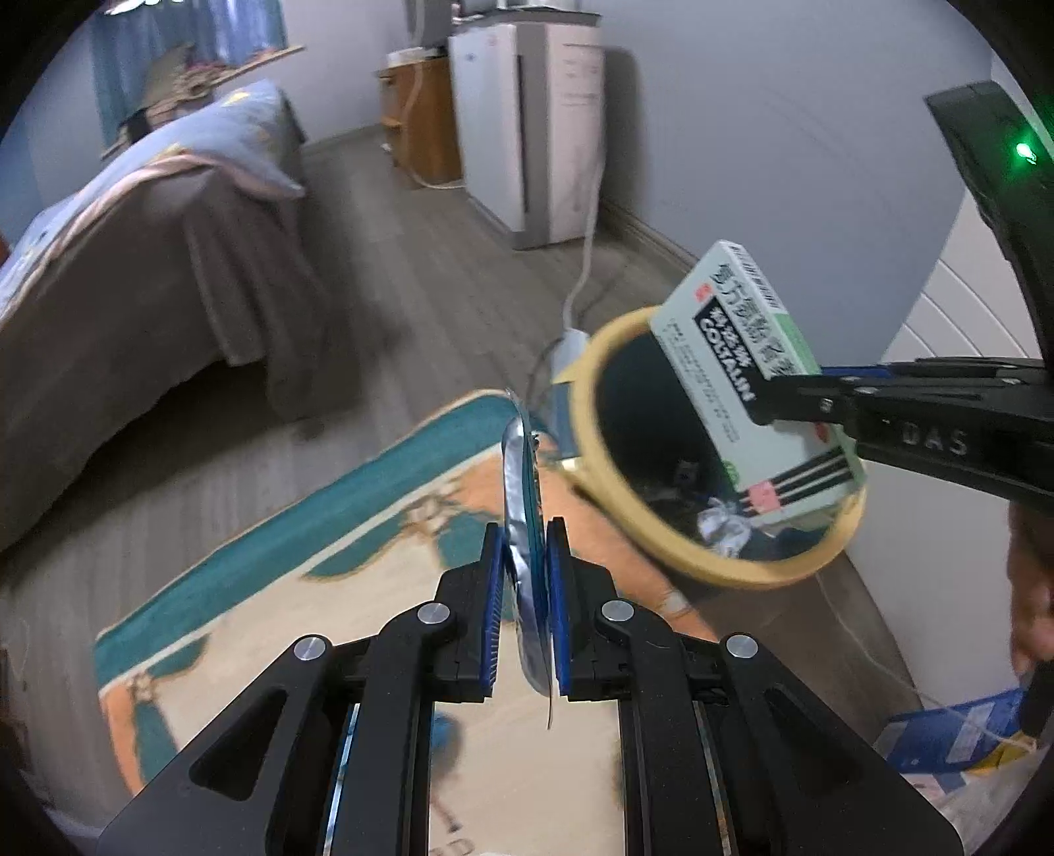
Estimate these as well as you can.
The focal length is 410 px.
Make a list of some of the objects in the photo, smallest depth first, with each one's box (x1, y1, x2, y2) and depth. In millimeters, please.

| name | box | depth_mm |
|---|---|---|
| yellow rimmed trash can | [553, 308, 865, 589] | 402 |
| white power strip | [550, 328, 590, 382] | 610 |
| wooden cabinet | [377, 57, 462, 184] | 1099 |

